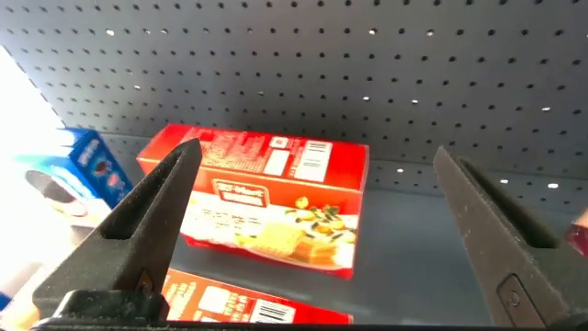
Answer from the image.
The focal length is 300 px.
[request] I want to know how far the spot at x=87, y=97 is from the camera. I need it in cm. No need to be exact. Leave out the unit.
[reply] 44
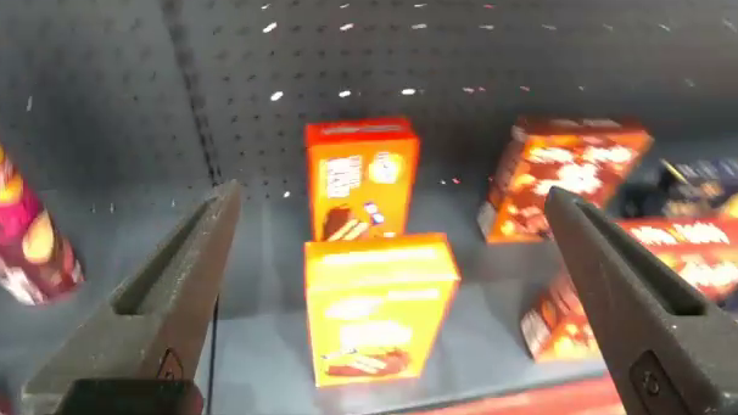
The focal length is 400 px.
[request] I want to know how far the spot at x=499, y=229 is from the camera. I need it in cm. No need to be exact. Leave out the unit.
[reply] 54
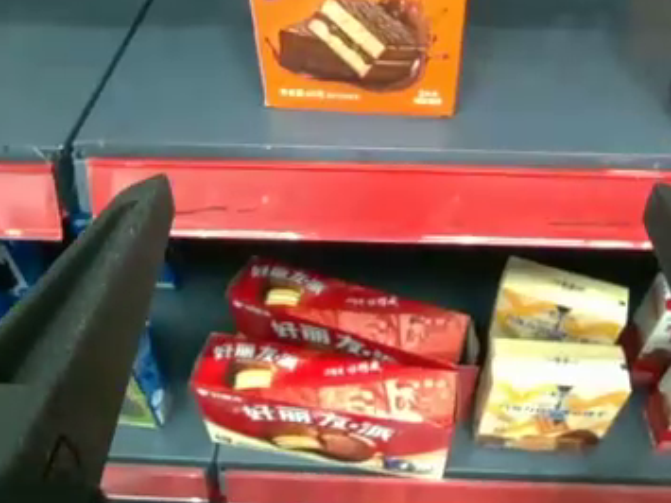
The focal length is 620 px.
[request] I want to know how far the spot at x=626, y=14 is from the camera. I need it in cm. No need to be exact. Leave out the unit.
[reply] 39
